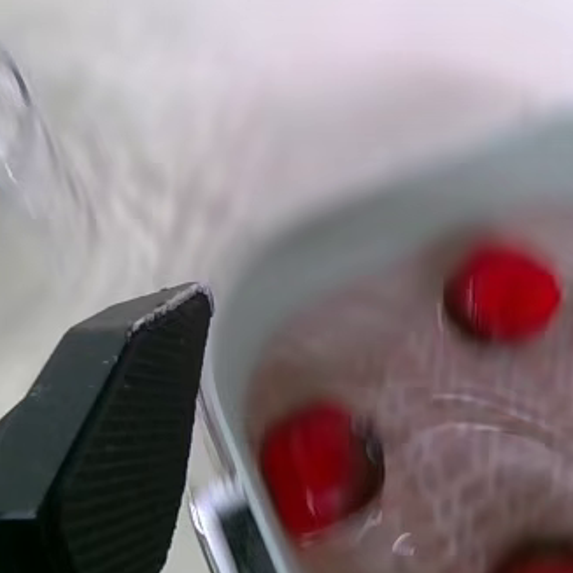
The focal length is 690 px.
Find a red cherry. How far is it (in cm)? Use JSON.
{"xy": [503, 295], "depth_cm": 19.8}
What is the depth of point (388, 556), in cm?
18.8
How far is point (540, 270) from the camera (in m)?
0.200
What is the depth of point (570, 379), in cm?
21.3
